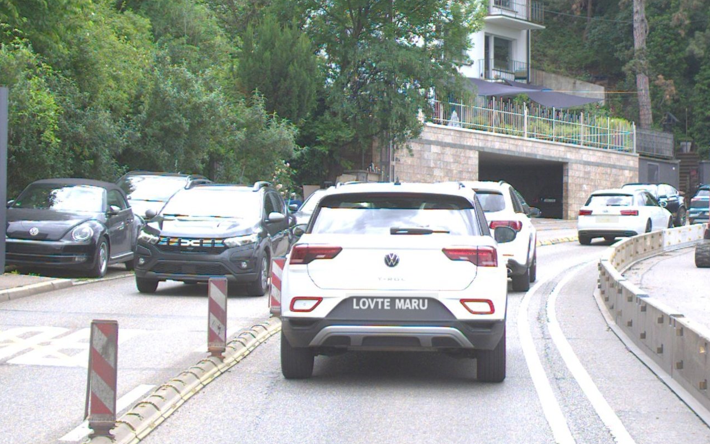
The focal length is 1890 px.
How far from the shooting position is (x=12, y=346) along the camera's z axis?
56.8 ft

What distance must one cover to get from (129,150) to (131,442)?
28.8 m

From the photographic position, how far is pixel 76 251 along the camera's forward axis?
1119 inches

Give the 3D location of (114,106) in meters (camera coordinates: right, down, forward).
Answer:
(-4.65, -2.21, 36.81)

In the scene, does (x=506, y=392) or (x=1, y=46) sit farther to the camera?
(x=1, y=46)

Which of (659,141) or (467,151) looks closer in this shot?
(467,151)

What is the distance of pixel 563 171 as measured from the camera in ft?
256

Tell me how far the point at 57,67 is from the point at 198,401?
59.8 ft

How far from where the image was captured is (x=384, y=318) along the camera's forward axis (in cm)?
1377

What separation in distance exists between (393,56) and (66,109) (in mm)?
26833

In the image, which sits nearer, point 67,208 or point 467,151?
point 67,208

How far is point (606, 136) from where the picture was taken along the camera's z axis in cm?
7259

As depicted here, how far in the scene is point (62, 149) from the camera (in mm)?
35389

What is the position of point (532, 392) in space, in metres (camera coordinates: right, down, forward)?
(1.34, 1.28, 14.30)

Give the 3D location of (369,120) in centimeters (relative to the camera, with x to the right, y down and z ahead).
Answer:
(44, -307, 5743)

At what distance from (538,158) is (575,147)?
5.44 ft

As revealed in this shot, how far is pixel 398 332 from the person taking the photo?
13.8 metres

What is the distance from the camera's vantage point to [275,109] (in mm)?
47929

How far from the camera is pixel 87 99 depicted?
35.6 meters

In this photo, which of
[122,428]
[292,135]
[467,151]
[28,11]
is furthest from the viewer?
[467,151]

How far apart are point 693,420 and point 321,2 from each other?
46594 mm

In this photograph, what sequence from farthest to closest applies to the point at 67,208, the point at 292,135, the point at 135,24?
the point at 292,135 > the point at 135,24 > the point at 67,208

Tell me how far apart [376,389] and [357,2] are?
4263 centimetres
